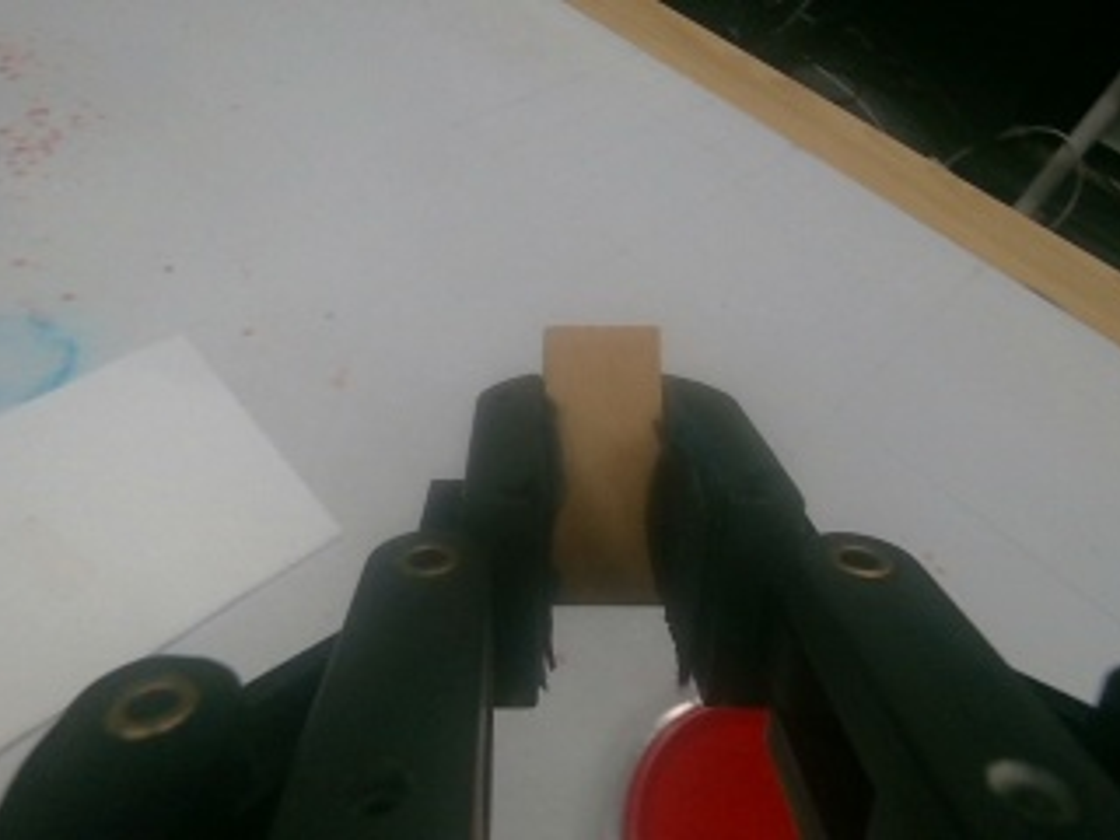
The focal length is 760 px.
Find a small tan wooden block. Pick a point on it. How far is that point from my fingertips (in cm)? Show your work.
Where the fingertips would meet: at (598, 464), depth ≈ 11.2 cm
Small tan wooden block: at (603, 460), depth ≈ 9.8 cm
Forward = object depth - fingertip depth = 9.8 - 11.2 = -1.4 cm
Right of the fingertips ≈ 0.0 cm
Down from the fingertips ≈ -0.1 cm
Distance = sqrt(forward^2 + right^2 + down^2) = sqrt((-1.4)^2 + 0.0^2 + (-0.1)^2) = 1.4 cm
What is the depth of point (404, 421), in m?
0.28
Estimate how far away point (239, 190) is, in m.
0.34
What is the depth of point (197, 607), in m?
0.23
